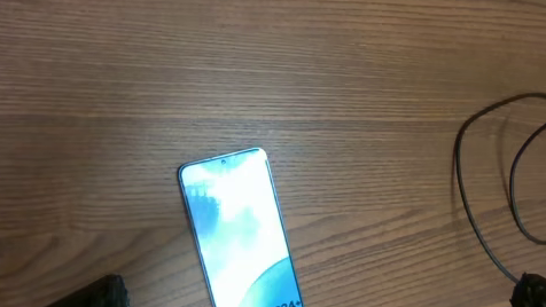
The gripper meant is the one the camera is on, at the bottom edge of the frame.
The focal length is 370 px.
teleop check: sideways distance from claw to the phone at pixel (228, 188), in millimeters? Leave out the unit. Positive means right.
=> -68
Robot, how far forward along the gripper's axis is the phone at pixel (228, 188) from your fingertips, in millimeters? Leave out the unit.
=> 203
